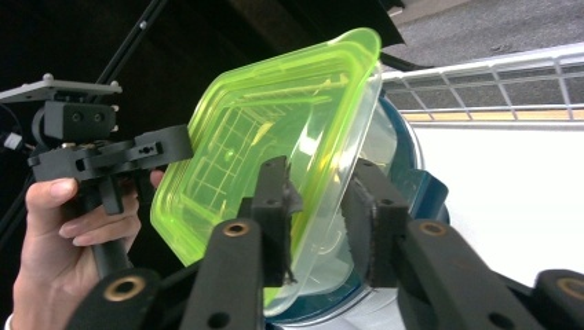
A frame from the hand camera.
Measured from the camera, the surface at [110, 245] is 237 mm away.
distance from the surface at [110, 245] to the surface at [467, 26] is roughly 1502 mm
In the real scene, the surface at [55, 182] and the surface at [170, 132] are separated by 83 mm, point to point.
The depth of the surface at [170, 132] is 194 mm.
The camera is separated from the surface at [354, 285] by 123 mm.
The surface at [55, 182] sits 195 mm from the camera.
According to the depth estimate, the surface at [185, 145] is 198 mm from the camera.
